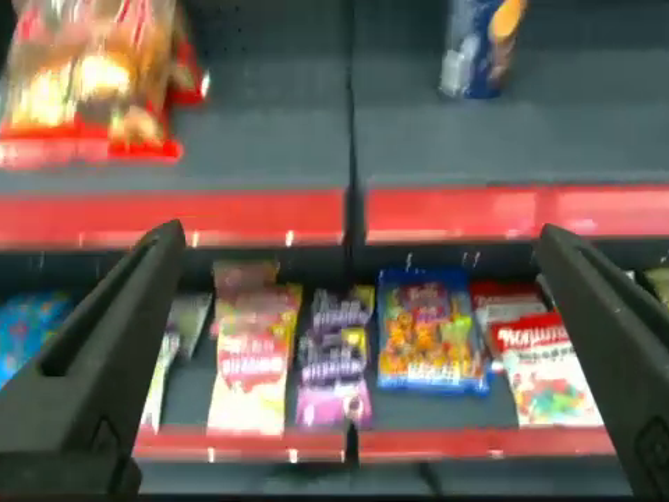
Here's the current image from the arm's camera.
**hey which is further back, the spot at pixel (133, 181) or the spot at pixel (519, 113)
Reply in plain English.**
That's the spot at pixel (519, 113).

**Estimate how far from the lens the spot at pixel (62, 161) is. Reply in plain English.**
The spot at pixel (62, 161) sits about 41.2 cm away.

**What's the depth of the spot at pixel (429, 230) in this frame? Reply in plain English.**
Roughly 36.8 cm.

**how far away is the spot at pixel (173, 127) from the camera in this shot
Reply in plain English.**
Roughly 45.7 cm.

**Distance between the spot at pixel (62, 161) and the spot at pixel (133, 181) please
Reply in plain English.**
Estimated: 8.9 cm.

